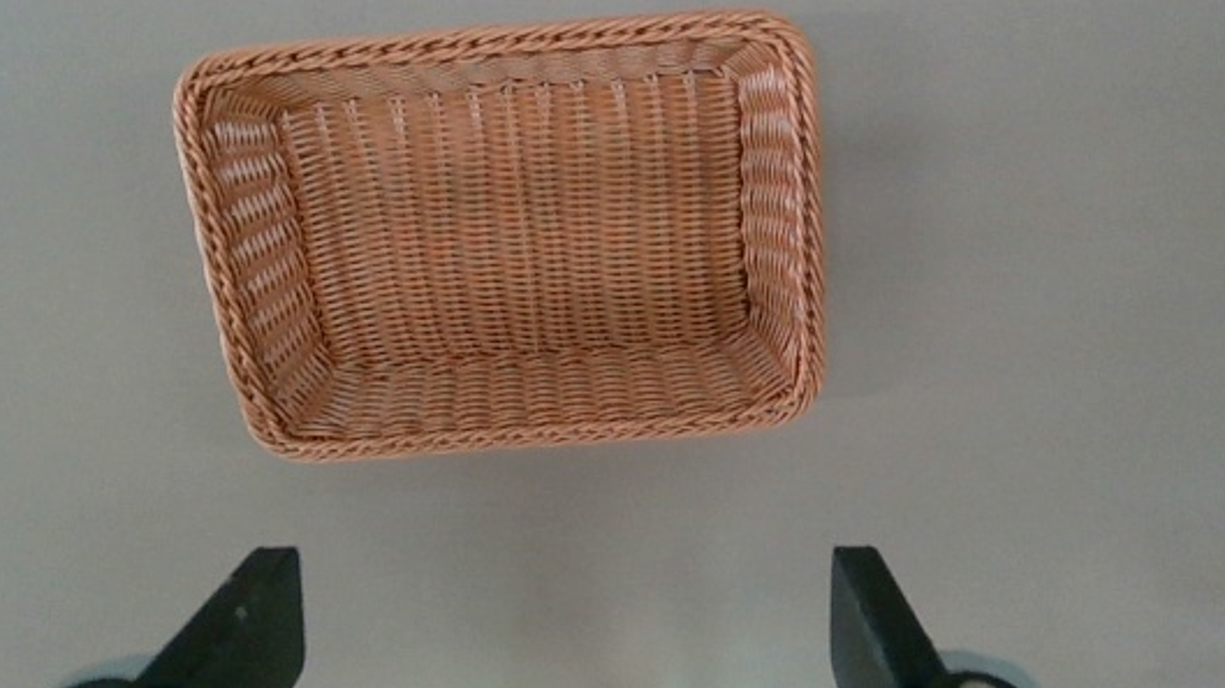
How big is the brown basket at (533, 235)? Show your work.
True size ≈ 33.8 cm
Edge pixels: (204, 259), (818, 214)
Size in pixels = √((818 - 204)² + (259 - 214)²) = 616 px
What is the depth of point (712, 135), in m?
0.538
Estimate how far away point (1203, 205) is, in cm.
55.6
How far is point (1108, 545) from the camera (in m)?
0.622
